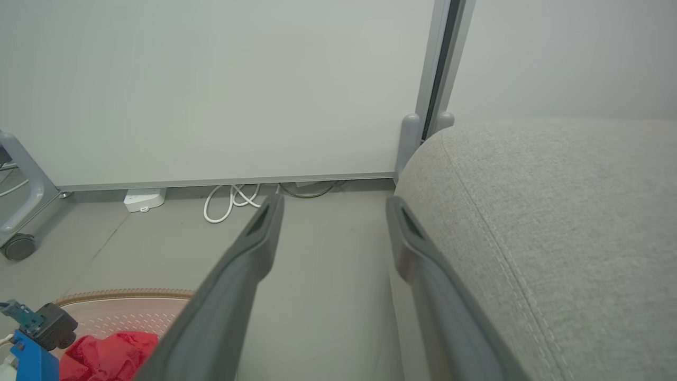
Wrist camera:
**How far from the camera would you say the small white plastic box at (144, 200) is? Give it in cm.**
68.9 cm

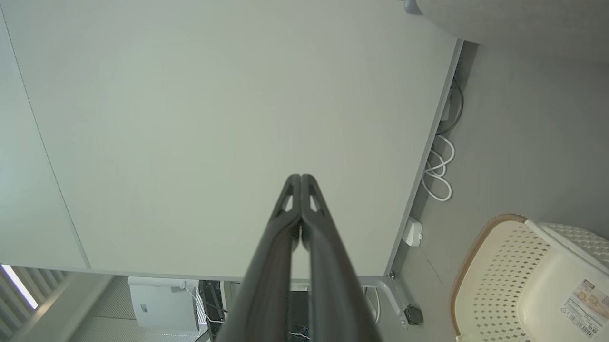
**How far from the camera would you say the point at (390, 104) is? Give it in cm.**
64.9 cm

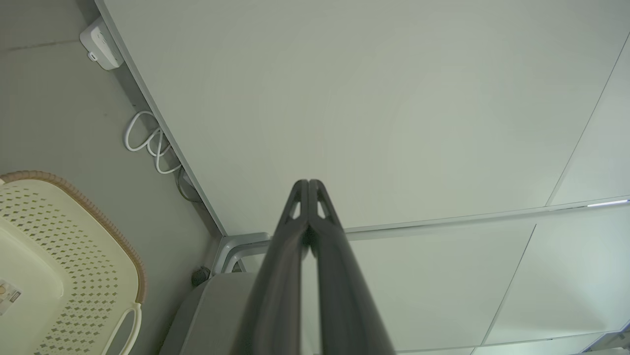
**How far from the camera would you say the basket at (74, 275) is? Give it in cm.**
41.5 cm

